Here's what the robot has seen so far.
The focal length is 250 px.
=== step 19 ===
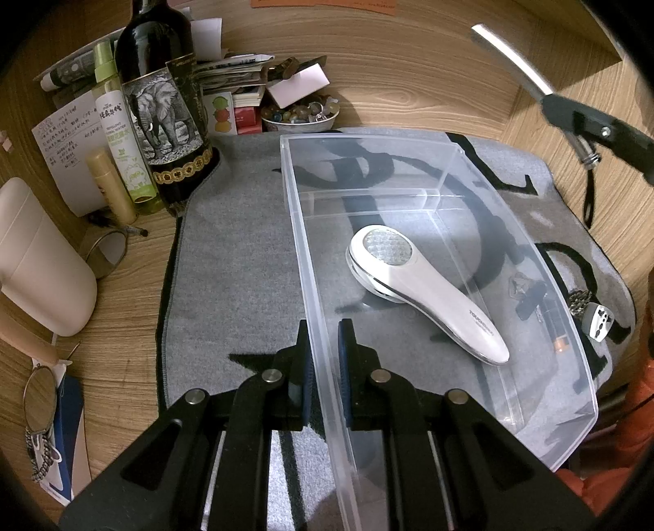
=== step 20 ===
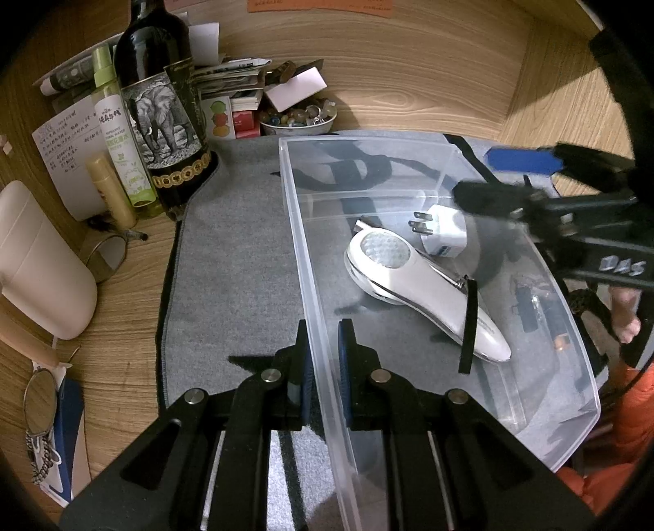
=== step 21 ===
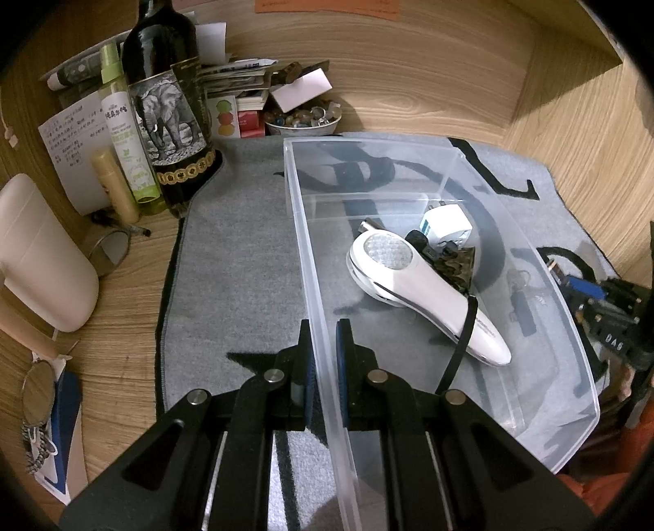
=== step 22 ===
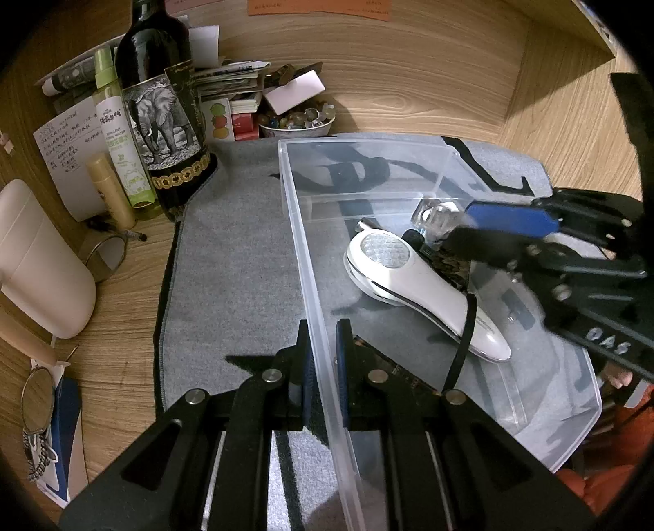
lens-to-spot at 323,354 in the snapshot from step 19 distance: 89 millimeters.
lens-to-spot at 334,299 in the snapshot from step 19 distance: 183 millimeters.
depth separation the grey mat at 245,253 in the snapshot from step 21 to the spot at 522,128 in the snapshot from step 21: 152 millimeters.
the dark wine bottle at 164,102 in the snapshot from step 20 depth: 135 millimeters.
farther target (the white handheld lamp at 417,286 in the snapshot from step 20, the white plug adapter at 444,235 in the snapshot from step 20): The white plug adapter.
